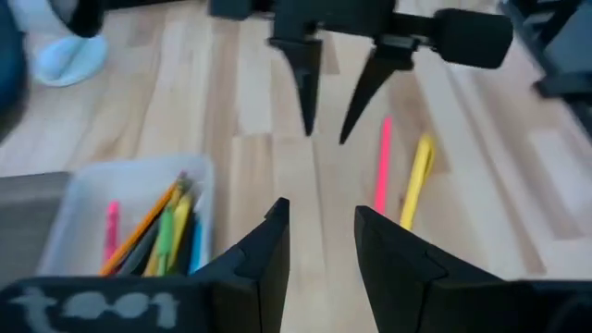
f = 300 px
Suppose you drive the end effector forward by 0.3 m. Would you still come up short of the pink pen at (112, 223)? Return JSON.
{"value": false}
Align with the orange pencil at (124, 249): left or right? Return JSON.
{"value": "left"}
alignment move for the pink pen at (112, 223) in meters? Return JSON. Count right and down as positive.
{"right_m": -0.182, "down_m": 0.085}
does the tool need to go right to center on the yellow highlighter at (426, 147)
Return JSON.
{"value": true}
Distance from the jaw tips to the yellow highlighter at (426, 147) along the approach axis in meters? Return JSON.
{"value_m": 0.194}
